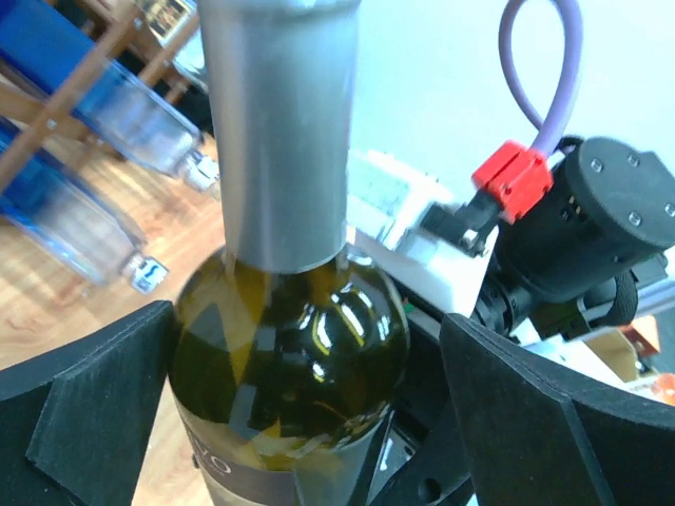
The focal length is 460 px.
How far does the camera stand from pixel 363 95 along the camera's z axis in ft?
2.745

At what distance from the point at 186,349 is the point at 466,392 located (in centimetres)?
7.5

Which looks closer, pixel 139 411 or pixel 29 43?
pixel 139 411

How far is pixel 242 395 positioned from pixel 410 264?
0.086 metres

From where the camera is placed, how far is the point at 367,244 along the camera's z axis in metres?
0.173

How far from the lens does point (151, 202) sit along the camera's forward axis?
0.543 metres

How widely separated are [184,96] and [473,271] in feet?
1.726

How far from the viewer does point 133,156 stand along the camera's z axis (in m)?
0.394

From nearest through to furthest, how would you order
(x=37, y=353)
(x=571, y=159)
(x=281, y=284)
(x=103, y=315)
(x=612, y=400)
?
(x=612, y=400) < (x=281, y=284) < (x=571, y=159) < (x=37, y=353) < (x=103, y=315)

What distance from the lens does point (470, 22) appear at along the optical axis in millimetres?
711

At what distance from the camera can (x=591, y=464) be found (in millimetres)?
69

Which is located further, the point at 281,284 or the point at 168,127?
the point at 168,127

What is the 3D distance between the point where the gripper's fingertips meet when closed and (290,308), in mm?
43

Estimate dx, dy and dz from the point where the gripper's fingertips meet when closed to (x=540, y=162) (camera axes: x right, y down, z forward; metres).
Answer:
(0.077, -0.050, 0.004)

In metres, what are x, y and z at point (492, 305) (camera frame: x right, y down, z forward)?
(0.075, 0.026, 0.228)

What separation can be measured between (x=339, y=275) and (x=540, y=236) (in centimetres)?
13.5

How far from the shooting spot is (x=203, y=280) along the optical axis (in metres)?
0.118

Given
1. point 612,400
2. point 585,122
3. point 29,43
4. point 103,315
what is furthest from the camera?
point 585,122

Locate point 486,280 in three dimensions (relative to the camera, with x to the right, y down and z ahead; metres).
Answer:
(0.074, 0.014, 0.233)

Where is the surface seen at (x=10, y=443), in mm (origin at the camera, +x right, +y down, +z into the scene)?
(-50, 29, 66)

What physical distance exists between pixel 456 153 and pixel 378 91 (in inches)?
7.04

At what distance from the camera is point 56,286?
0.430m

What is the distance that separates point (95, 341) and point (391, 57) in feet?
2.563

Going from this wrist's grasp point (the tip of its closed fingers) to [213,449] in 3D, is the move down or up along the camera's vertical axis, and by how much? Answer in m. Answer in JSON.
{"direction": "down", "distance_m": 0.033}

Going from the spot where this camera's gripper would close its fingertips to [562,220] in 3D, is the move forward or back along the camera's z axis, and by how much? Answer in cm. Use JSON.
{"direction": "forward", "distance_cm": 5.1}

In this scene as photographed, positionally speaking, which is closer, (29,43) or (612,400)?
(612,400)

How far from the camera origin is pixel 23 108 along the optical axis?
306mm
